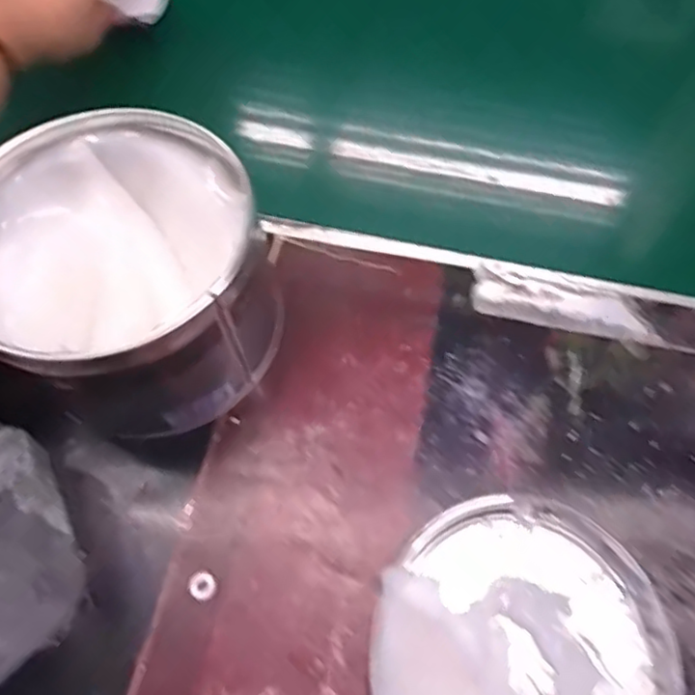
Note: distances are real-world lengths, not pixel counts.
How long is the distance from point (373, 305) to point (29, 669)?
22.6 centimetres

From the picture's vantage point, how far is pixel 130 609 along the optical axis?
1.032 feet

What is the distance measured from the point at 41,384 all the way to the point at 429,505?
0.201m

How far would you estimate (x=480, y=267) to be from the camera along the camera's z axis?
14.97 inches

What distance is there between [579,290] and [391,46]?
416 mm

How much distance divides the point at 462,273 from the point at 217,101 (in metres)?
0.438

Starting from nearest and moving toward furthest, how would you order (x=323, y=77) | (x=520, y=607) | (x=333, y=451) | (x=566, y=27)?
(x=520, y=607) < (x=333, y=451) < (x=566, y=27) < (x=323, y=77)

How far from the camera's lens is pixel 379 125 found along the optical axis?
71.2cm

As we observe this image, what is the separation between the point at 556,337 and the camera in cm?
36.1

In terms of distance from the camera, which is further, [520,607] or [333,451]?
[333,451]

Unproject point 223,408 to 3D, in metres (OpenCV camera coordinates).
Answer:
(-0.063, 0.030, 0.348)

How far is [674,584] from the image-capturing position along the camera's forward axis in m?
0.312

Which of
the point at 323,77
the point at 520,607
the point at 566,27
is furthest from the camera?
the point at 323,77

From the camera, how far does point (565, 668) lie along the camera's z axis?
0.975 ft

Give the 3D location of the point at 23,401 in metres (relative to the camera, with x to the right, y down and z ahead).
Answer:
(-0.156, 0.023, 0.337)

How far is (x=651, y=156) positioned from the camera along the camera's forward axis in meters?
0.713

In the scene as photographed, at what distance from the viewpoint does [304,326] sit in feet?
1.197

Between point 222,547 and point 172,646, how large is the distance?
0.042 meters

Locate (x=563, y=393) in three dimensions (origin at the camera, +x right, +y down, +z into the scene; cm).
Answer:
(11.8, 2.4, 34.8)

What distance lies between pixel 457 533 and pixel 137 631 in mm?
147

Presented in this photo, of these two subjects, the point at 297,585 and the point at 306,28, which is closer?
the point at 297,585

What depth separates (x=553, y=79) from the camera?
652 mm

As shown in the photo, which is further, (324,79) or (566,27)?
(324,79)
